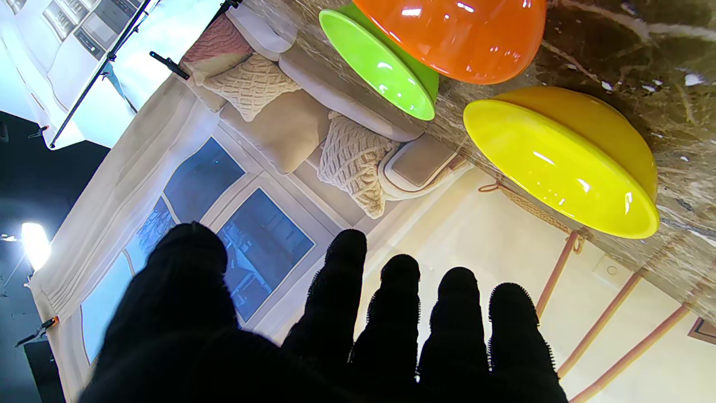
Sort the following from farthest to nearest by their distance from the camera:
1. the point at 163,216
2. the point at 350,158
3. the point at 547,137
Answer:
the point at 163,216 → the point at 350,158 → the point at 547,137

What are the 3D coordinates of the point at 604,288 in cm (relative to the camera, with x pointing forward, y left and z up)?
(46.3, -37.0, -12.5)

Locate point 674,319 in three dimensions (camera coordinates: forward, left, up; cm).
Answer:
(42.6, -44.5, -16.2)

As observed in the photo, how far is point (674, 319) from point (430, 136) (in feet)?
1.541

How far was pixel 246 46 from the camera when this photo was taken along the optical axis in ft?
2.869

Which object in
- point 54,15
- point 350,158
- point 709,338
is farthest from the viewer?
point 54,15

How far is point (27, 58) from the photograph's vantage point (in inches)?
45.67

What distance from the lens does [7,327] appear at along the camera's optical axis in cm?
206.1

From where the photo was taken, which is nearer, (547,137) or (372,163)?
(547,137)

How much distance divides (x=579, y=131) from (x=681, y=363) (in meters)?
0.484

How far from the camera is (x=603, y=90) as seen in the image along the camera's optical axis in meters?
0.186

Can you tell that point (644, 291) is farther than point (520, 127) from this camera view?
Yes

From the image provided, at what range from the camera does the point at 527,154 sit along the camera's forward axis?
0.860ft

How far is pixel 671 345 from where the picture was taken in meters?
0.418

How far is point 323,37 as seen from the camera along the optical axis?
51.6 centimetres

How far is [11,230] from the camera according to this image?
2296mm

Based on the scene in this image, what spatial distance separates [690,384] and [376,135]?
63.6 cm

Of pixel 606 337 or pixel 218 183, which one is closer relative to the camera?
pixel 606 337

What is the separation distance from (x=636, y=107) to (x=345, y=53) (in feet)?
0.867

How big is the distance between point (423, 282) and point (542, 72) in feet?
1.241

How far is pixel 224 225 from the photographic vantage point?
2.288 feet

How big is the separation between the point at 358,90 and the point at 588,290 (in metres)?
0.570

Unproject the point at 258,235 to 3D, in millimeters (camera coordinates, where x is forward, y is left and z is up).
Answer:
(660, 224, -62)
